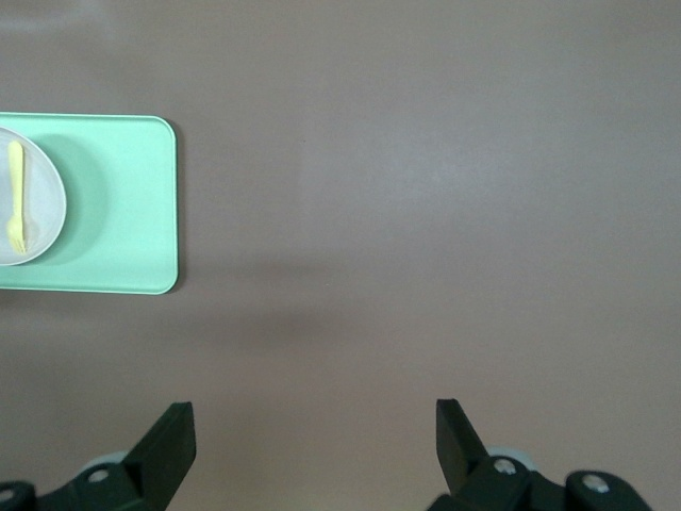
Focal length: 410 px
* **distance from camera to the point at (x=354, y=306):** 63 cm
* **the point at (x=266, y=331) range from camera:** 64 cm
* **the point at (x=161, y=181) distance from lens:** 62 cm
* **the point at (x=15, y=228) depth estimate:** 63 cm
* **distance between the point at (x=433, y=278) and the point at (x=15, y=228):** 64 cm
